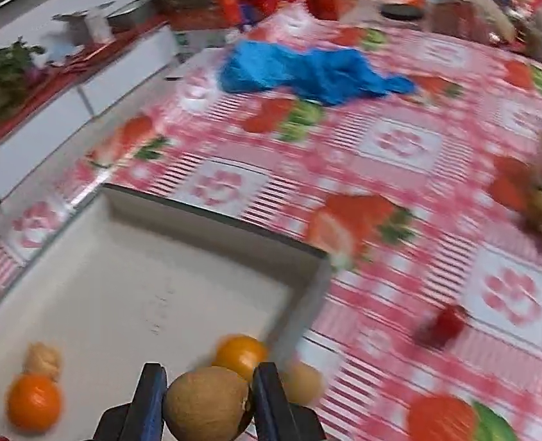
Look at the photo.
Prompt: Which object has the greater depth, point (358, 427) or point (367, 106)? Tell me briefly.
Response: Point (367, 106), I'd say.

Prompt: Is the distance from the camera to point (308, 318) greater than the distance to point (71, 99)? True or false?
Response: False.

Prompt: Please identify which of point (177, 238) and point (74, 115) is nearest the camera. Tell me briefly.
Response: Point (177, 238), I think.

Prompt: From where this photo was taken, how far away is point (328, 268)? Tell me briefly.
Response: Roughly 234 mm from the viewpoint.

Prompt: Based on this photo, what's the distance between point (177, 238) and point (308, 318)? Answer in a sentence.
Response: My estimate is 130 mm.

